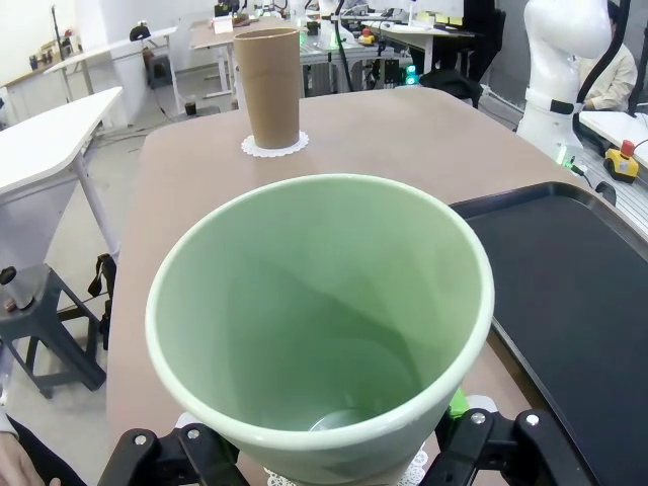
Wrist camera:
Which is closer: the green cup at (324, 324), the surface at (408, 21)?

The green cup at (324, 324)

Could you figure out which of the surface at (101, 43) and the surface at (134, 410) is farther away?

The surface at (101, 43)

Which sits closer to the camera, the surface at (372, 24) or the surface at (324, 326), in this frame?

The surface at (324, 326)

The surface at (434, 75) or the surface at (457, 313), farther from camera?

The surface at (434, 75)

